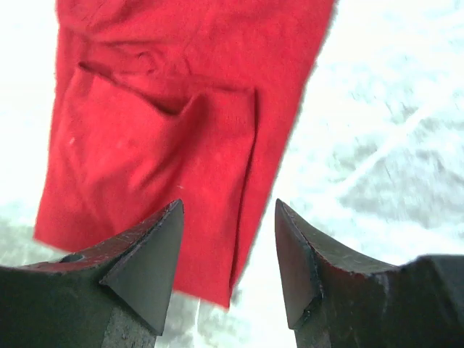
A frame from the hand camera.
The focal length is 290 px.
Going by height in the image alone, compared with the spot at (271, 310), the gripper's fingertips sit higher.
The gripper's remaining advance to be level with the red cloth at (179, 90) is 12.2 centimeters.
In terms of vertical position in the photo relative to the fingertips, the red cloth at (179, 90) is further up.
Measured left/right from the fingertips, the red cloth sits 4.4 centimeters to the left.
